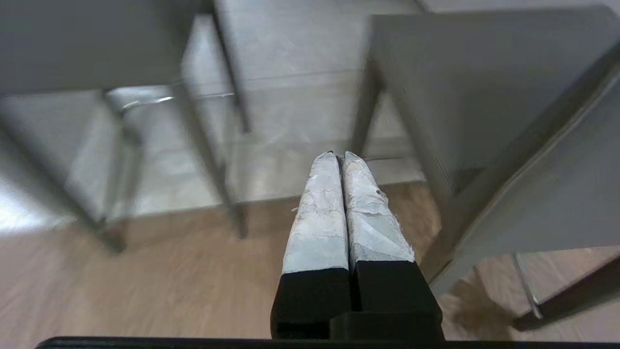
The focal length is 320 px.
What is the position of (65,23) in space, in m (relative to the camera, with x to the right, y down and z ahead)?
(-0.314, -0.197, 0.393)

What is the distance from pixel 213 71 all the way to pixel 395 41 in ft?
3.647

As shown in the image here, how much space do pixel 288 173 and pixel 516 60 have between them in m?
0.736

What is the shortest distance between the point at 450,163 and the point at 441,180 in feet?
0.070

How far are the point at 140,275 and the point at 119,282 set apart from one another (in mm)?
55

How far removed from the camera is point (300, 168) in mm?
1079

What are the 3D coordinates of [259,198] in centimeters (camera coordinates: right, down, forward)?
(-16.7, 6.1, 100.9)

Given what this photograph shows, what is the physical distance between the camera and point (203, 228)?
0.945m

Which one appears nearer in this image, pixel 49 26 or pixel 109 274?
pixel 49 26

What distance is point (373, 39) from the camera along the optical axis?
0.525 metres

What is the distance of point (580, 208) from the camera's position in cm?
24.8

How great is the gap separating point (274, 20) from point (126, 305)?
1.460 metres

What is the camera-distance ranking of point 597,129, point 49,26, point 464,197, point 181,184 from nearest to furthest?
point 597,129
point 464,197
point 49,26
point 181,184

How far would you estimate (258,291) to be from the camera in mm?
842

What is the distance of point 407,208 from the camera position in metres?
0.988

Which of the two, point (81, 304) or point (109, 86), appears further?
point (81, 304)

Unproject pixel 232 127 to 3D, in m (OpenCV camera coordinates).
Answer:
(-0.302, -0.196, 1.192)

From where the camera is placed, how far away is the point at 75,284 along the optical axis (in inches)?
33.15

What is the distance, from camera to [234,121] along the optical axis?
1210 millimetres

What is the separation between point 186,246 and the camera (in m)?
0.910

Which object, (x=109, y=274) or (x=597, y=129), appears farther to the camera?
(x=109, y=274)

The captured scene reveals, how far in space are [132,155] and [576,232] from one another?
120.5cm

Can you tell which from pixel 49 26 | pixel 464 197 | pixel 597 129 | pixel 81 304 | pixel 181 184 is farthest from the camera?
pixel 181 184
